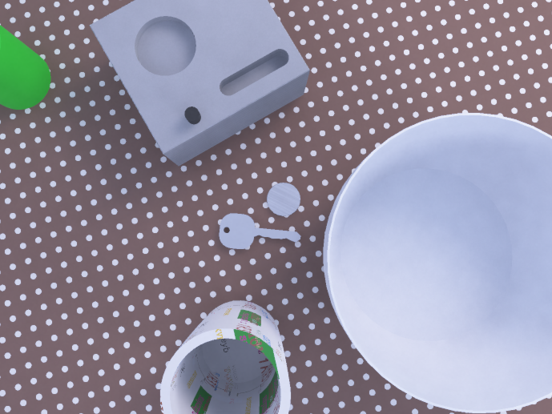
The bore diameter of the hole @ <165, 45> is 3.5 cm.
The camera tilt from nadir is 4 degrees.
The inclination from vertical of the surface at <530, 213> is 22 degrees.
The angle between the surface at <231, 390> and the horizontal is 89 degrees.
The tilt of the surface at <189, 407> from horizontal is 90 degrees.
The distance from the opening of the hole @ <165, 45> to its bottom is 0.7 cm.
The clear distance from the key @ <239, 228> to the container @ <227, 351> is 3.3 cm.
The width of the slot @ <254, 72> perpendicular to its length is 1.0 cm.
